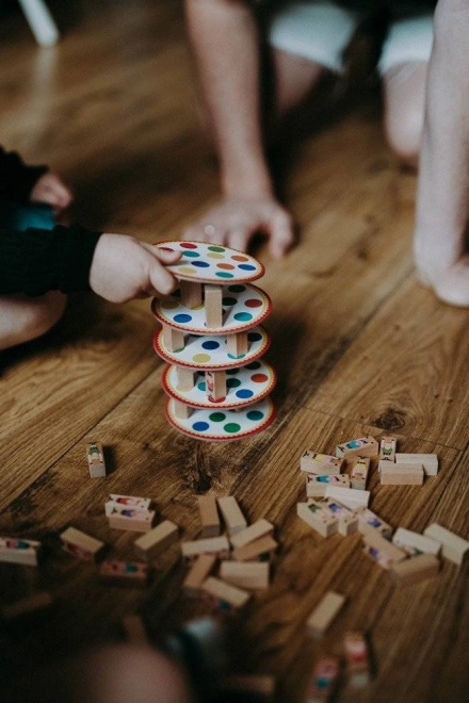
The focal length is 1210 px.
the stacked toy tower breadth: 9.5 centimetres
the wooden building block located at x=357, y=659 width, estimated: 1.6 centimetres
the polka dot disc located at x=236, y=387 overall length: 9.4 centimetres
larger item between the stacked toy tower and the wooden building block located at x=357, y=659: The stacked toy tower
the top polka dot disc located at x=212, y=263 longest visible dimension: 9.0 centimetres
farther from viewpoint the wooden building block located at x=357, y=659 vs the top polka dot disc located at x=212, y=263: The top polka dot disc
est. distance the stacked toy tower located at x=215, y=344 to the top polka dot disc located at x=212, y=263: 7.1 centimetres
